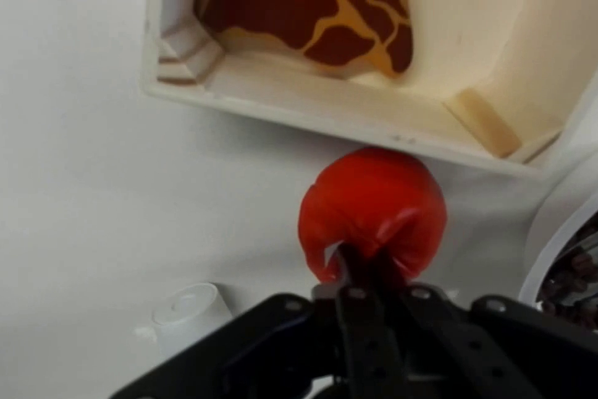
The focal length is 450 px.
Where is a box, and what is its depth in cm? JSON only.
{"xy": [479, 106], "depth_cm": 17.6}
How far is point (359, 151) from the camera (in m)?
0.18
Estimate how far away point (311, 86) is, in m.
0.17
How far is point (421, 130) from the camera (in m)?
0.15
